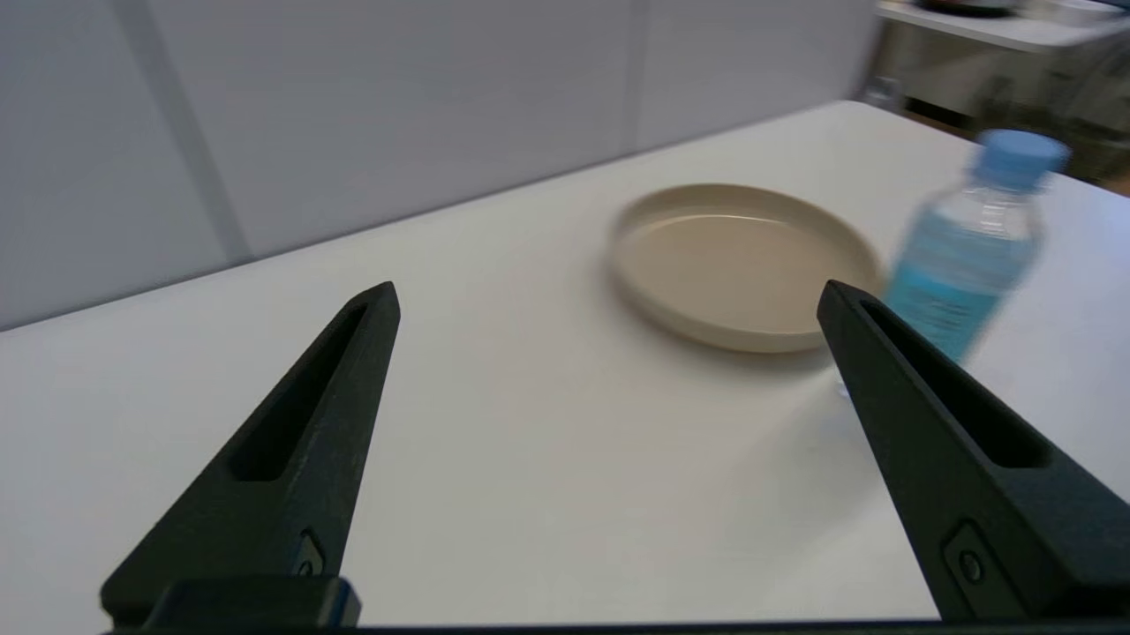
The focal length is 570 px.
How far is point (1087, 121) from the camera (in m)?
1.872
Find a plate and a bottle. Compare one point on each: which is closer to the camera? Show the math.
Plate: pixel (742, 265), depth ~ 48.1 cm
Bottle: pixel (968, 248), depth ~ 28.2 cm
Comparison: 28.2 < 48.1
Closer to the camera: bottle
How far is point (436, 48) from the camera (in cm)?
47.3
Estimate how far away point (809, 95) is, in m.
0.781
